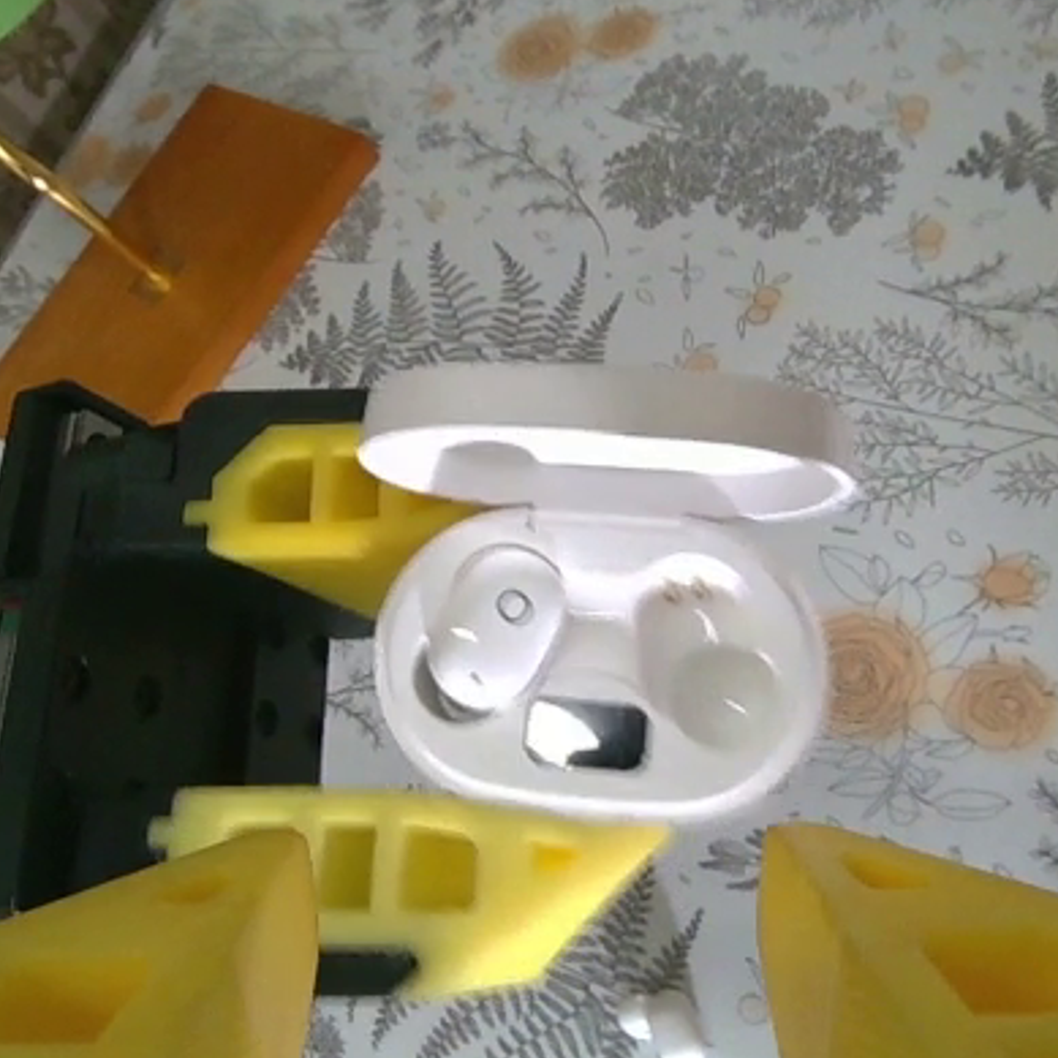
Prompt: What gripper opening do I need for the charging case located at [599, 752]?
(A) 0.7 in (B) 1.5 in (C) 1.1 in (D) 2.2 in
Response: (D)

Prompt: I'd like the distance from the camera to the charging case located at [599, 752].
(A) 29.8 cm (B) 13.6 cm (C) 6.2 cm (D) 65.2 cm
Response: (B)

